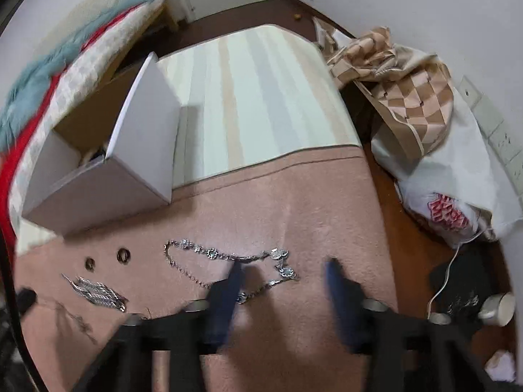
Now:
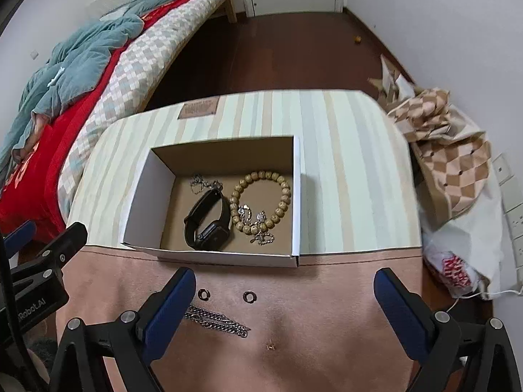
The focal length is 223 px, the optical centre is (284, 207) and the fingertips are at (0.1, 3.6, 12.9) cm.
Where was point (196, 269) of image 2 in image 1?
[85, 237]
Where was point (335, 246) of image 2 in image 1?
[217, 166]
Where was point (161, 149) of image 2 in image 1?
[60, 126]
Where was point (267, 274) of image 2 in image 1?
[144, 222]
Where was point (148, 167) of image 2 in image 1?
[48, 145]
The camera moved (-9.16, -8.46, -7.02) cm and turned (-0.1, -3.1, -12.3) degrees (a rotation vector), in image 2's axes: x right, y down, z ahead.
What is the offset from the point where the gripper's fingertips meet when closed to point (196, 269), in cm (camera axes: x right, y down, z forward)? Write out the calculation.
In image 1: (85, 237)
Lens distortion: too large to triangulate
Depth by eye ≈ 23.9 cm
Right of the camera ≈ -10.3 cm
Down from the camera ≈ 7.3 cm
From the fingertips = (right, down, depth) - fingertips = (-10.3, 7.3, 23.9) - (0.1, 3.6, 12.9) = (-10.4, 3.7, 11.0) cm
If I closed now, would that point be between the fingertips? no
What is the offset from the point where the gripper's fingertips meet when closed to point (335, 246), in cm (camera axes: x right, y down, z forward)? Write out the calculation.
In image 1: (217, 166)
Lens distortion: small
Without the rotation = (217, 166) rotated by (0.1, 3.1, 12.3) degrees = (240, 154)
Disparity in x = 240 - 335 = -95 px
Pixels from centre = 240 - 284 = -44 px
Depth = (focal length × move right - pixels from centre × move ahead) / disparity = (223 × (-9.16) - (-44) × (-7.02)) / (-95) = (-2042.68 - 308.88) / (-95) = -2351.56 / (-95) = 24.8 cm
Right of the camera ≈ 5.8 cm
Down from the camera ≈ 4.5 cm
From the fingertips = (right, down, depth) - fingertips = (5.8, 4.5, 24.8) - (0.1, 3.6, 12.9) = (5.7, 0.9, 11.9) cm
If I closed now, would that point be between the fingertips? no
